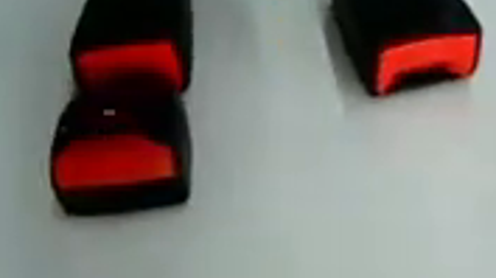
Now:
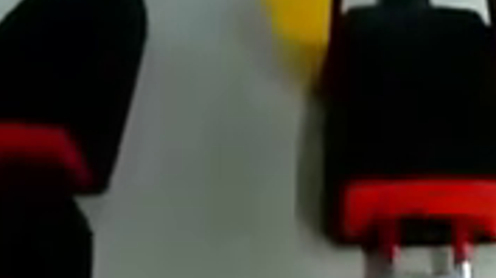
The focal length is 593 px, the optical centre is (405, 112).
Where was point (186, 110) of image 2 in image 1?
[232, 39]
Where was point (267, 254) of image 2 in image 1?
[307, 111]
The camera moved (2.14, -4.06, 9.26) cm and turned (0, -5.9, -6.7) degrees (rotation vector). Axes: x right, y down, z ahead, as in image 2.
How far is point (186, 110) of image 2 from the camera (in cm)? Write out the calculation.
Same point in image 1: (232, 39)
Lens distortion: too large to triangulate
Estimated depth: about 17.7 cm
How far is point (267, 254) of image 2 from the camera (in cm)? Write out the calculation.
Same point in image 1: (307, 111)
Lens distortion: too large to triangulate
Estimated depth: about 15.0 cm
